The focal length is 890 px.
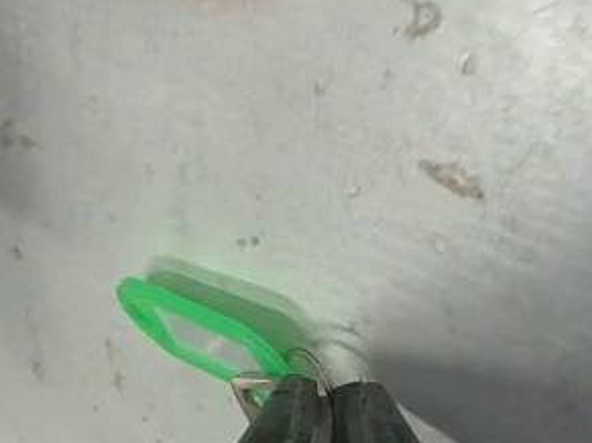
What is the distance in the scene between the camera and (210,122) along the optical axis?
6.27 inches

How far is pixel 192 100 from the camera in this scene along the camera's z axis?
0.160 meters

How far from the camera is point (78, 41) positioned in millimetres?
175

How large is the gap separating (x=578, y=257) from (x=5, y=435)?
0.207 m

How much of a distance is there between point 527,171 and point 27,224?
135 millimetres

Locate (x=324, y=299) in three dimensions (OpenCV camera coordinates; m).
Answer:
(0.005, 0.014, 0.156)

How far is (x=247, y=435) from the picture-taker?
10.9cm

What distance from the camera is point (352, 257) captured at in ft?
0.484

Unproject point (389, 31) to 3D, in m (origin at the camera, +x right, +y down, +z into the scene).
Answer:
(0.014, -0.027, 0.127)

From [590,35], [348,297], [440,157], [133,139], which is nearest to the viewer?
[590,35]

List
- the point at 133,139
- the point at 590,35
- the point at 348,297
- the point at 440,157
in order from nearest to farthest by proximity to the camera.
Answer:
the point at 590,35, the point at 440,157, the point at 348,297, the point at 133,139

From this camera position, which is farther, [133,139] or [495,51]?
[133,139]

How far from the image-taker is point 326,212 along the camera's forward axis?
148mm

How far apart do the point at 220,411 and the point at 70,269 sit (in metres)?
0.051

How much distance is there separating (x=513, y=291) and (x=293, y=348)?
51 mm

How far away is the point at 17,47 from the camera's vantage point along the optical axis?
7.49 inches

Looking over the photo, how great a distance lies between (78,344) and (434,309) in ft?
0.364

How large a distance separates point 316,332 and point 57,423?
0.374 feet

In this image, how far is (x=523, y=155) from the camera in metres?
0.120

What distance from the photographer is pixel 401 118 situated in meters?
0.131

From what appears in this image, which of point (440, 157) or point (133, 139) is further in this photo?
point (133, 139)

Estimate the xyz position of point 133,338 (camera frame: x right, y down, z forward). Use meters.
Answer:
(-0.037, 0.027, 0.202)

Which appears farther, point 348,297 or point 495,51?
point 348,297
